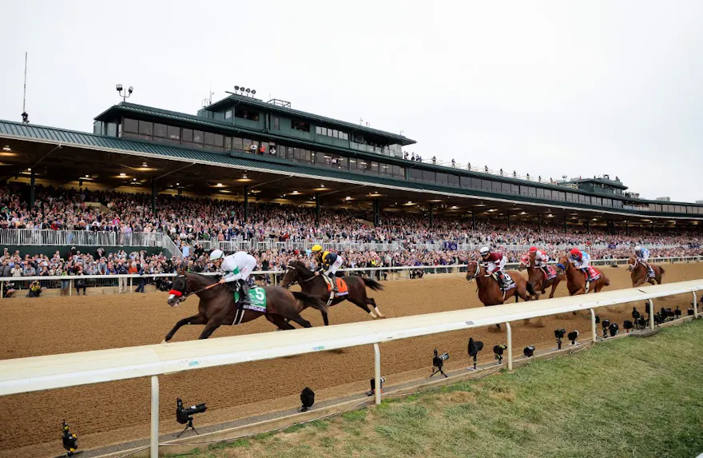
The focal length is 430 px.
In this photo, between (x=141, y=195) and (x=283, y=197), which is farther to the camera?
(x=283, y=197)

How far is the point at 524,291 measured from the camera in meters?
10.9

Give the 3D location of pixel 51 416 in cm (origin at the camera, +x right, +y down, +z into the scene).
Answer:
(-327, 204, 463)

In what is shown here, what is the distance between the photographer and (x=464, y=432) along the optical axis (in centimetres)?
418

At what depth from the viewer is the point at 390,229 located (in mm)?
31047

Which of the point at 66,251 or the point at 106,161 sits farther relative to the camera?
the point at 106,161

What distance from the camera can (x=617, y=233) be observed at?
57719 mm

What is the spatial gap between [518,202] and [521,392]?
3310 centimetres

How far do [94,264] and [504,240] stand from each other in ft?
102

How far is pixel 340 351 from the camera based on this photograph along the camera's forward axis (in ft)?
25.1

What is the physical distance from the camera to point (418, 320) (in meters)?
5.50

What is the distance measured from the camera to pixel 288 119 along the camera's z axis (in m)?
32.7

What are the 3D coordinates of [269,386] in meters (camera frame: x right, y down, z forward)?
(-1.11, 2.14, 5.78)

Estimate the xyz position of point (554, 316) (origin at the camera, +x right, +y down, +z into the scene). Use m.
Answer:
(5.30, 2.27, 11.09)

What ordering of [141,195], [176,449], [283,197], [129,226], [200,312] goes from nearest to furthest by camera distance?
[176,449]
[200,312]
[129,226]
[141,195]
[283,197]

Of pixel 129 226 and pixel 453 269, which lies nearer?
pixel 129 226

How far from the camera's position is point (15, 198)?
18812 mm

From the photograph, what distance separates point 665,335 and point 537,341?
245 centimetres

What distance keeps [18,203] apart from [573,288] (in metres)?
21.8

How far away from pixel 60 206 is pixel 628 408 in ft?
71.0

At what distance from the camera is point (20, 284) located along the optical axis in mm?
13328

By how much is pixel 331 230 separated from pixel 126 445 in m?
22.9

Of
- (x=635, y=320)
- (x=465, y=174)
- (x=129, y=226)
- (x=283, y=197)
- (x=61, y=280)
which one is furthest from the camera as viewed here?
(x=465, y=174)
